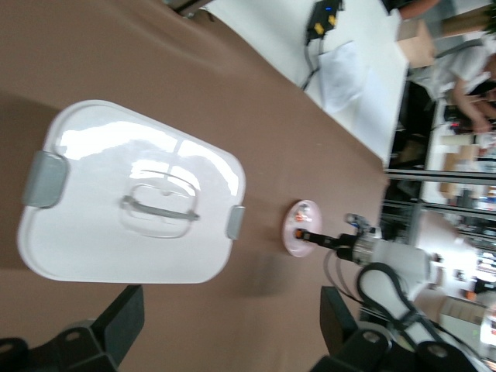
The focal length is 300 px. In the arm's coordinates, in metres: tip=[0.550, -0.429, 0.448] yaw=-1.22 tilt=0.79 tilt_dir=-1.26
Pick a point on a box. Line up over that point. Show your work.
Box: at (131, 194)
Going straight down, the gripper lands at: (73, 223)
Error right in the image ≈ 0.076 m
Error up in the image ≈ 0.028 m
Image right, in the arm's axes = (cos(yaw), sin(yaw)) = (cos(-1.22), sin(-1.22)) = (0.344, -0.939)
Image up, in the arm's axes = (-sin(yaw), cos(yaw)) = (0.939, 0.344)
Move = error right · image right + error up · image up = 0.076 · (0.344, -0.939) + 0.028 · (0.939, 0.344) = (0.052, -0.062) m
Goal = tip + move = (0.550, -0.429) + (0.052, -0.062) = (0.602, -0.491) m
Length of the move = √(0.052² + (-0.062)²) = 0.081 m
Lined up to begin with (within 0.02 m)? 0.081 ≥ 0.02, so no
